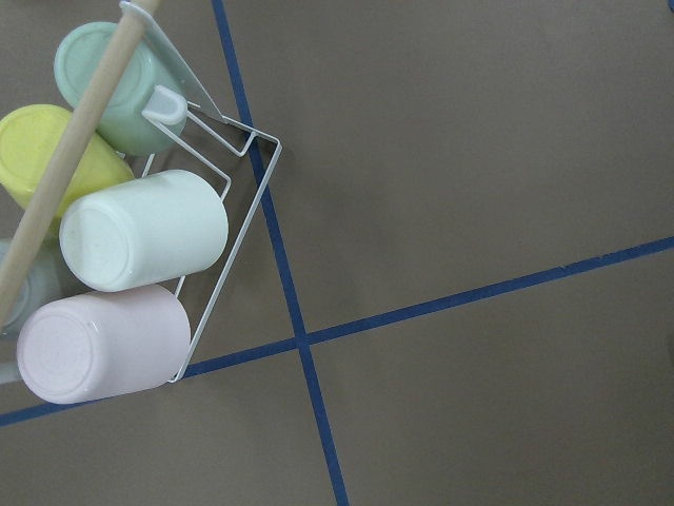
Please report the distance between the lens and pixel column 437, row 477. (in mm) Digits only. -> 410
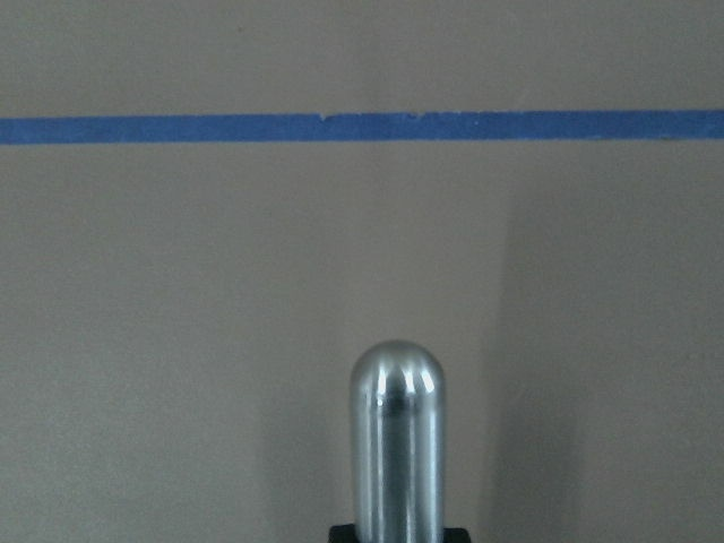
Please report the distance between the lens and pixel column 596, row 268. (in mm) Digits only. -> 189
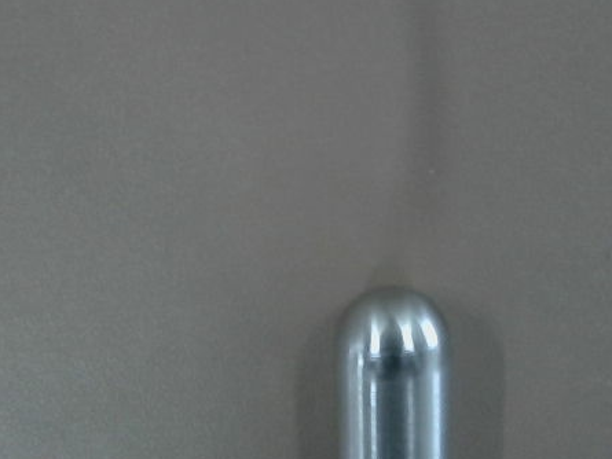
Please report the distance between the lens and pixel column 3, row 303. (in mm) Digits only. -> 149
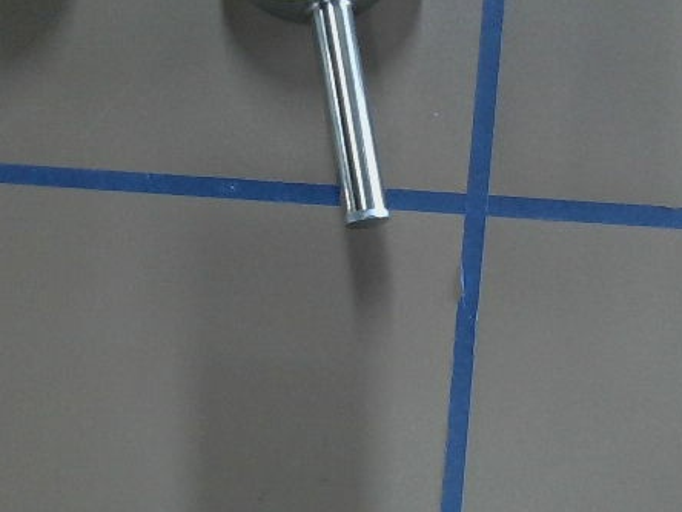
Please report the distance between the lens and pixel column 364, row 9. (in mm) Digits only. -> 342
